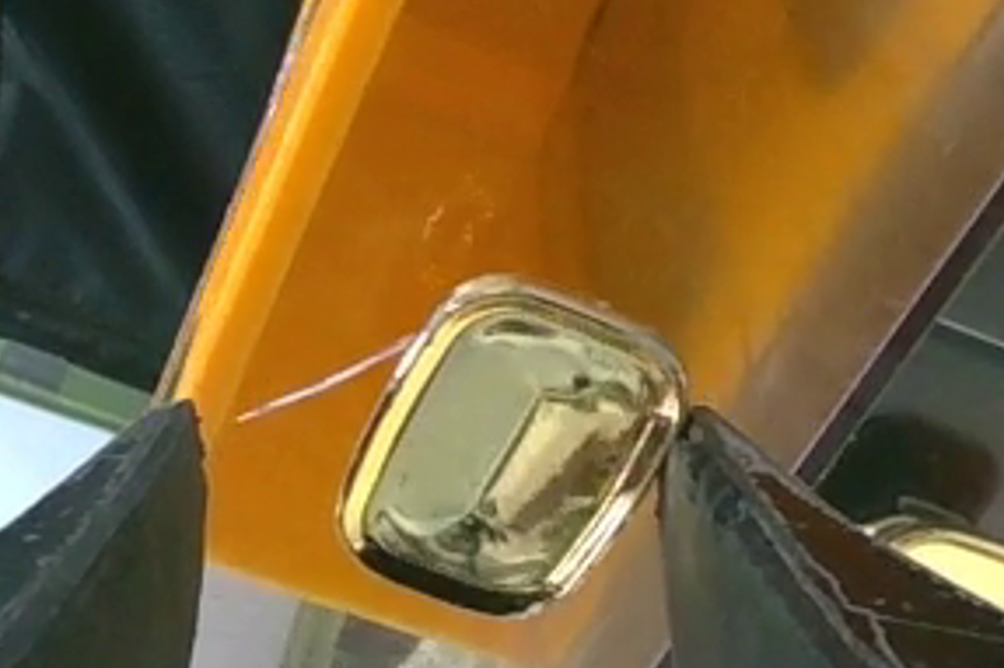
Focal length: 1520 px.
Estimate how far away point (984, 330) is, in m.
0.206
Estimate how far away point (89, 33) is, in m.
0.538
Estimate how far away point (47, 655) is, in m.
0.088
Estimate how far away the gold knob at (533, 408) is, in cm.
14.9
